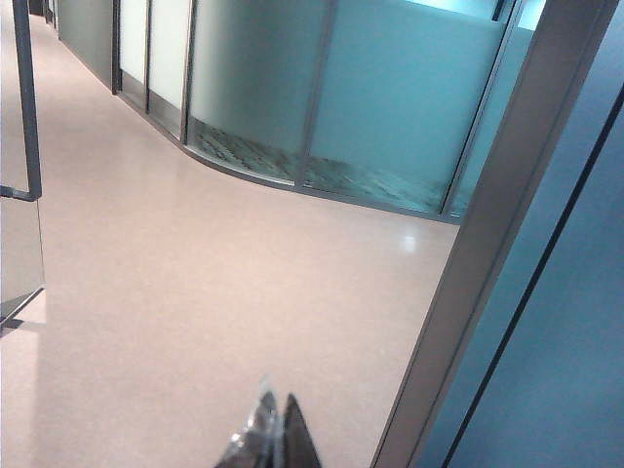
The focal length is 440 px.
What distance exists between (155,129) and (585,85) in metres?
3.387

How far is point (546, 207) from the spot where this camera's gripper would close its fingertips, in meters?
0.249

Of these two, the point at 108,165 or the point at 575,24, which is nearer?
the point at 575,24

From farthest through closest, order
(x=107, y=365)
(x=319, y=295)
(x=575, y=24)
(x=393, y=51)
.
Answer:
(x=393, y=51)
(x=319, y=295)
(x=107, y=365)
(x=575, y=24)

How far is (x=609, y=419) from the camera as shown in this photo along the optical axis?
1.216ft

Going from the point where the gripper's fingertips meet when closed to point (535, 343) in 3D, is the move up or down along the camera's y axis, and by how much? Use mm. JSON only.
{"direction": "down", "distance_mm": 43}

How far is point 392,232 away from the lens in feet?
8.409

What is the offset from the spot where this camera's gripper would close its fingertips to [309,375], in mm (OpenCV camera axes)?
(-25, 411, 1319)

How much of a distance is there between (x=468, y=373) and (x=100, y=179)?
240.7 centimetres

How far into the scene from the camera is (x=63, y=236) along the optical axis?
1812 mm

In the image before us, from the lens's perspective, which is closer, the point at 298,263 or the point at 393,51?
the point at 298,263

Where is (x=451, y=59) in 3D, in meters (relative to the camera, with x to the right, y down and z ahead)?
(0.745, -0.992, 2.517)

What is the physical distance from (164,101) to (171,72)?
245 millimetres

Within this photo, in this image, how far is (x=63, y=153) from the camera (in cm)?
255.1

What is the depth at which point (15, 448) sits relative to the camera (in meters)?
1.010

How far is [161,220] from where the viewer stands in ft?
6.863

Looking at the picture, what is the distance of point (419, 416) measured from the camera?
0.401 m

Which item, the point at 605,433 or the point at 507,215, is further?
the point at 605,433

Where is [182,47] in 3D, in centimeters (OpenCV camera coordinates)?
(-89.4, -122.2, 289.3)

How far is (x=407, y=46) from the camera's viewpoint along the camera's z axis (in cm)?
249.7

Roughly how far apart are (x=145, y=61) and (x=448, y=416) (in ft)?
11.576

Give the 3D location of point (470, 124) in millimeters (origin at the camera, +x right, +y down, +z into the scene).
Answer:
(901, -666, 2665)

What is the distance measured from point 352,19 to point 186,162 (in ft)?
4.307

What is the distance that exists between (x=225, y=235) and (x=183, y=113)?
1.301 m

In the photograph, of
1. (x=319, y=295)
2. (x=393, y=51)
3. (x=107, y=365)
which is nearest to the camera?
(x=107, y=365)

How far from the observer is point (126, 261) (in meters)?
1.743

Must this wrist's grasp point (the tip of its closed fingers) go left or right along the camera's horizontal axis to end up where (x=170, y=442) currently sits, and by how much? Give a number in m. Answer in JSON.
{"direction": "left", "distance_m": 0.365}
